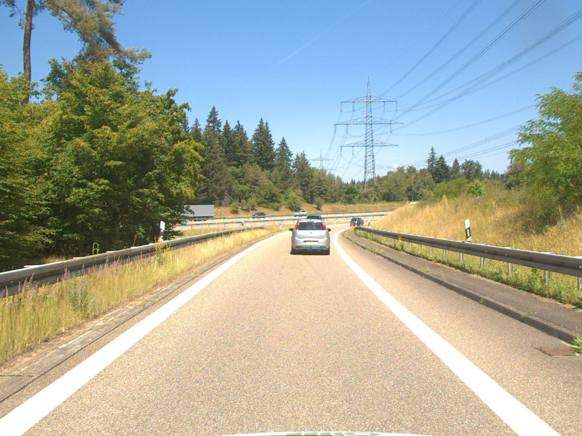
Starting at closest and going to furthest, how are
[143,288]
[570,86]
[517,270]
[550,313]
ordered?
[550,313] → [143,288] → [517,270] → [570,86]

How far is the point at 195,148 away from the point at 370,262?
12.0 metres

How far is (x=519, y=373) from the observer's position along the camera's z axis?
585 cm

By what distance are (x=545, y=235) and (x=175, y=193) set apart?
1608 cm

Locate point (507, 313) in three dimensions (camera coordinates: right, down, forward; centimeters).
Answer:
(363, 153, 980)

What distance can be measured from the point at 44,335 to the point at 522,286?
897 centimetres

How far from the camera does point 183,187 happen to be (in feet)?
89.9

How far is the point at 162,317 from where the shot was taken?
29.6 feet

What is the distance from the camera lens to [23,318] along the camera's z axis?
22.5ft

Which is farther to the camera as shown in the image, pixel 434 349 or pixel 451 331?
pixel 451 331

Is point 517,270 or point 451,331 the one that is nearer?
point 451,331

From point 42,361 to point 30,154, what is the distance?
35.2 ft

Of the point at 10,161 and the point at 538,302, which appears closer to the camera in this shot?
the point at 538,302

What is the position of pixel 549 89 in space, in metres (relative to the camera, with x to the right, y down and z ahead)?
(10.10, -4.80, 22.71)

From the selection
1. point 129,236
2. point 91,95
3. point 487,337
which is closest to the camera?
point 487,337

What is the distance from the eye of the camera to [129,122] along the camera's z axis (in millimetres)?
19228

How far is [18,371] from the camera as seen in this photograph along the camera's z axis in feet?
18.9

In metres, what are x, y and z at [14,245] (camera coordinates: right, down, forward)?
(-7.22, 0.68, 15.48)

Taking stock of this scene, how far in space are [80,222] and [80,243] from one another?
2.63 feet

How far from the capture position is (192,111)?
2834 cm

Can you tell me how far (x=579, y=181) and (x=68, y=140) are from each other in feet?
64.3

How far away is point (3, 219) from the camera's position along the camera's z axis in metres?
16.4

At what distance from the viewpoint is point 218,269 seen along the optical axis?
57.1 feet
